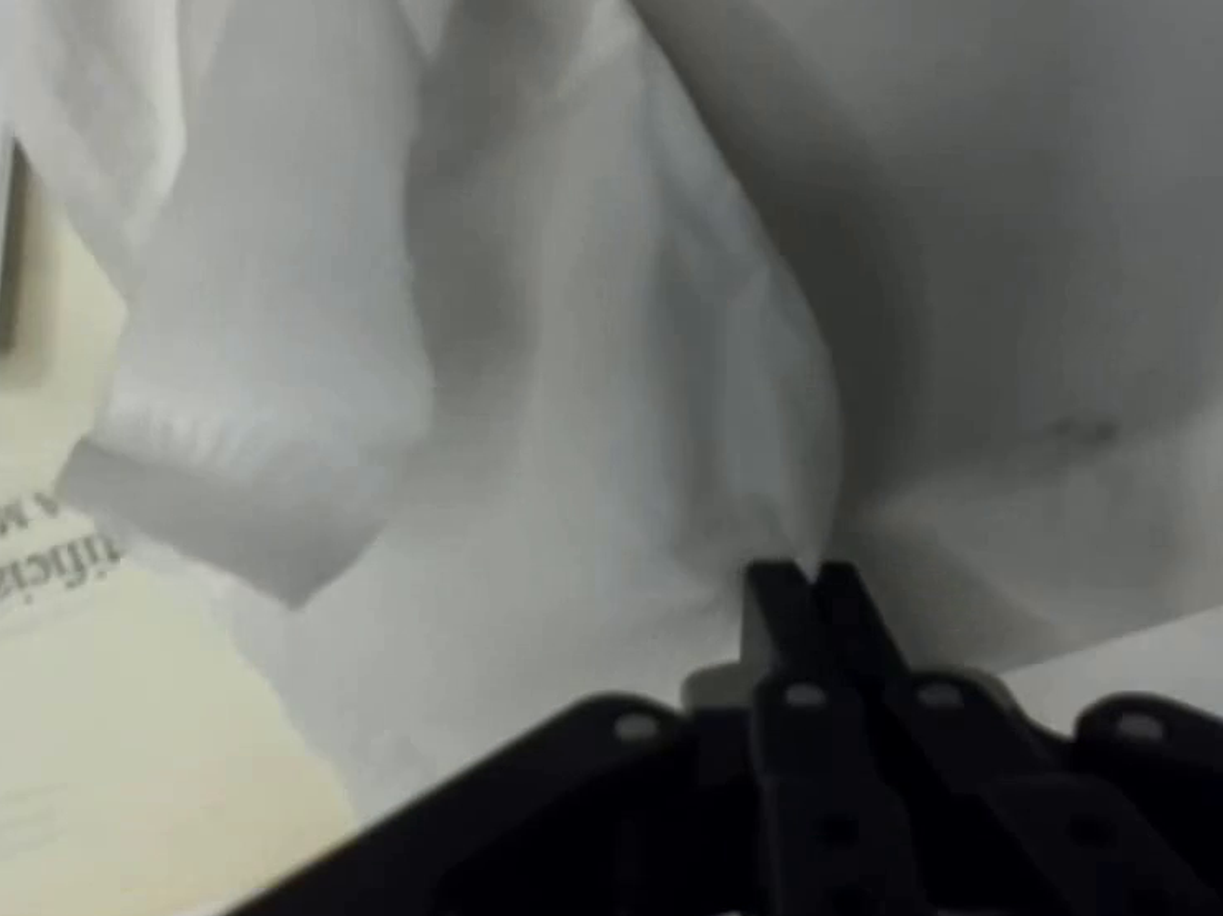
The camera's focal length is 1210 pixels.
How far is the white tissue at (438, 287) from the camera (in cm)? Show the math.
Physical size ≈ 8.9 cm
Edge pixels: (103, 416), (729, 176)
Size in the image = sqrt((729 - 103)^2 + (416 - 176)^2) = 670 px
Depth = focal length * physical size / size in the image = 1210 * 8.9 / 670 = 16.1 cm
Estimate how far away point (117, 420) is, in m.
0.155
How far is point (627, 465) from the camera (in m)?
0.165
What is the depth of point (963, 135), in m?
0.182
